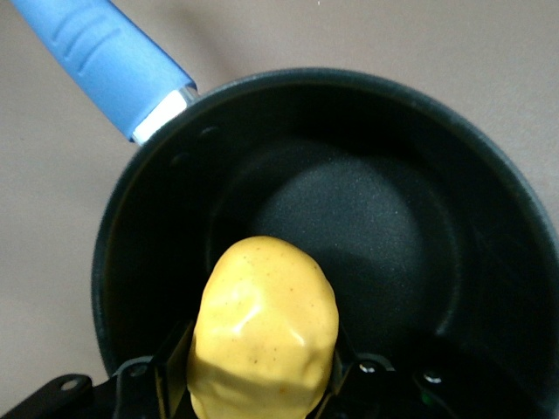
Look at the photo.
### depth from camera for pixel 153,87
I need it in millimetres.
I'd estimate 128 mm.

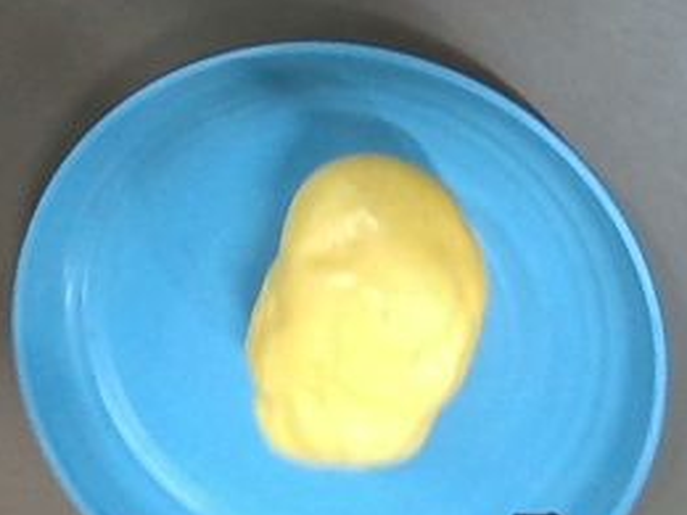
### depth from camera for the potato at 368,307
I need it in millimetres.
I'd estimate 273 mm.

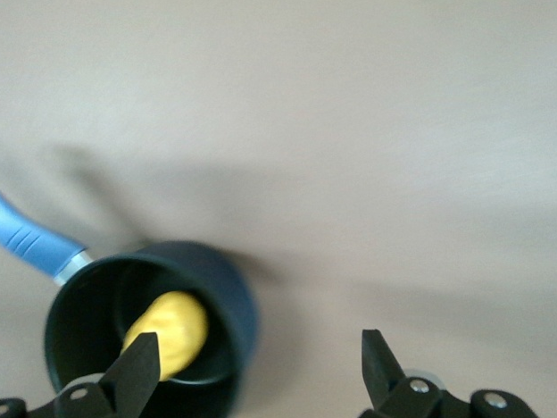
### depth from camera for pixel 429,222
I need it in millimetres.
I'd estimate 301 mm.

